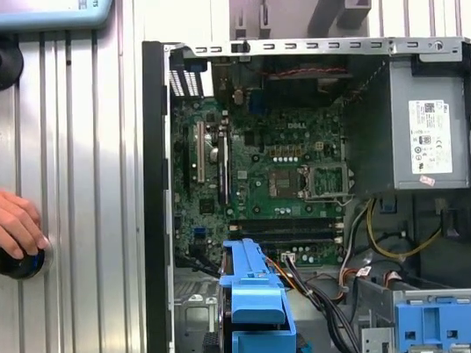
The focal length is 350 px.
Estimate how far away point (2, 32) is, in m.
0.513
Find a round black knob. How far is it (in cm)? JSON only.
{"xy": [24, 268], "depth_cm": 47.4}
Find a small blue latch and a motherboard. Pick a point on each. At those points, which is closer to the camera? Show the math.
Small blue latch: pixel (445, 322), depth ~ 34.3 cm
Motherboard: pixel (262, 177), depth ~ 50.2 cm
Comparison: 34.3 < 50.2
Closer to the camera: small blue latch
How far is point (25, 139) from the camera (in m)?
0.524
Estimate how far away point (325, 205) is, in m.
0.500
